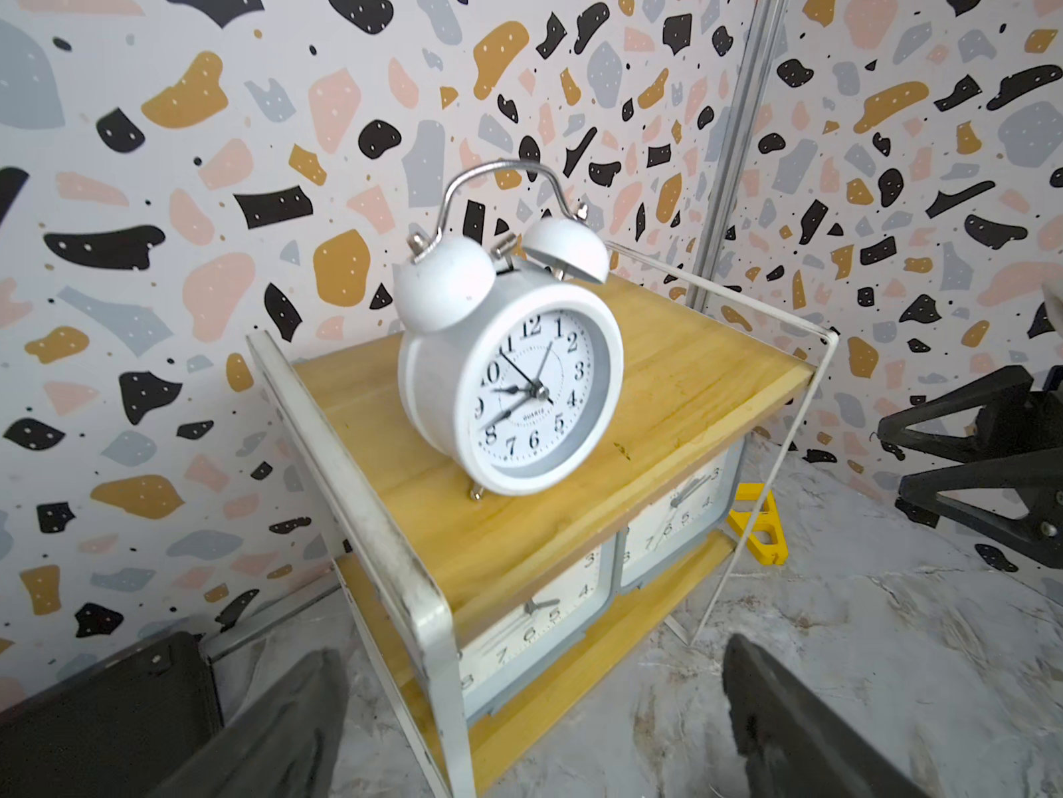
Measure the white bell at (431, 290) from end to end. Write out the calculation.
Actual size ~ 3.4 cm
Endpoints: (397, 311), (489, 257)
Size in the image = sqrt((489 - 397)**2 + (311 - 257)**2) = 107 px
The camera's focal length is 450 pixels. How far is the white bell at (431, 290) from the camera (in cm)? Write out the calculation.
Distance from the camera = focal length * actual size / size in the image = 450 * 3.4 / 107 = 14.3 cm
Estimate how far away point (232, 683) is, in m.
0.45
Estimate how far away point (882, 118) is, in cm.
55.7
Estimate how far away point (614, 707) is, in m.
0.44
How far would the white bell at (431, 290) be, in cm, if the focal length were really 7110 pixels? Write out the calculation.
Distance from the camera = focal length * actual size / size in the image = 7110 * 3.4 / 107 = 225.9 cm
